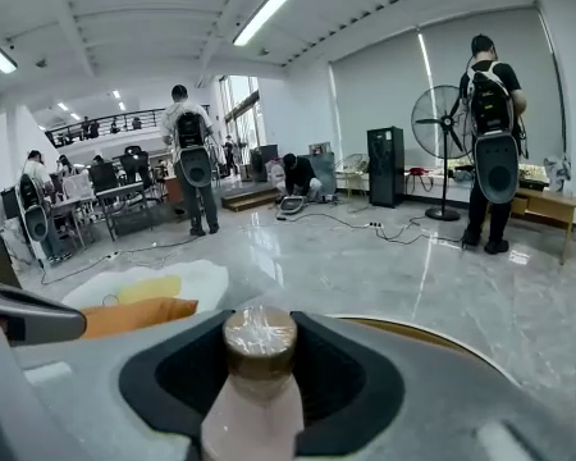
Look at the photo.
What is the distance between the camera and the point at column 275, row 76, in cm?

Around 340.5 cm.

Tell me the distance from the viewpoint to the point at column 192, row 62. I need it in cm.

About 236.8 cm.

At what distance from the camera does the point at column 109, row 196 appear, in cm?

It's roughly 209.5 cm from the lens.

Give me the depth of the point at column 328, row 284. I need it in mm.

The depth is 1182 mm.

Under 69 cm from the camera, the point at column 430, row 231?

No.

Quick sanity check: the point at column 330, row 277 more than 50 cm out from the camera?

Yes.

